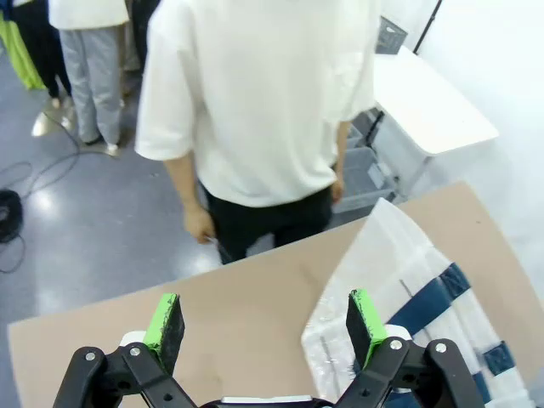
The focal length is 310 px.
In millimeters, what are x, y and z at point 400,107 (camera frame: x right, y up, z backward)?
(427, 333, -923)

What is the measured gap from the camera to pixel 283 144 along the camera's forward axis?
549 millimetres

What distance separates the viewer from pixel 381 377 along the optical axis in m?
0.079

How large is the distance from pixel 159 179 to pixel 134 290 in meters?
0.683

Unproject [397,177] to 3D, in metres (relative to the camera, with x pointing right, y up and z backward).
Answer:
(0.812, 0.201, -1.874)

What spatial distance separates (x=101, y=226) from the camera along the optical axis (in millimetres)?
1512

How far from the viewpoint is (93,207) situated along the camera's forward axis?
1572 millimetres

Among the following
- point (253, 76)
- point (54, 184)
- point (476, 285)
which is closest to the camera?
point (253, 76)

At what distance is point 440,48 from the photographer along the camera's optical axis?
1255 mm

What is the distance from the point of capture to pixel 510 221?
1.182 metres

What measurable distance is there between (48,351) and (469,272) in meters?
0.886

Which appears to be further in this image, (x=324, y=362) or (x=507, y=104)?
(x=507, y=104)

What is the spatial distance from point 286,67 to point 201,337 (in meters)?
0.454

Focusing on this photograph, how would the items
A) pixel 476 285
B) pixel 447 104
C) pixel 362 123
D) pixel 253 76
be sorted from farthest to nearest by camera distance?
pixel 362 123
pixel 447 104
pixel 476 285
pixel 253 76

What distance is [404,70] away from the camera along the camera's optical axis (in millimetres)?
1116

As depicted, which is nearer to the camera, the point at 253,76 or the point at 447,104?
the point at 253,76

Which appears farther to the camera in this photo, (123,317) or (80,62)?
(80,62)

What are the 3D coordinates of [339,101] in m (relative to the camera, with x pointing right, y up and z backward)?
(0.130, 0.204, -0.556)

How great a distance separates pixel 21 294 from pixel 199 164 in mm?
1440

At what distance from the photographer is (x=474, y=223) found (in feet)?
2.288

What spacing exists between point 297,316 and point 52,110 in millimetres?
2567

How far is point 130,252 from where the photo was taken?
145.2 centimetres

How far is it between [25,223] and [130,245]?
76.9 cm
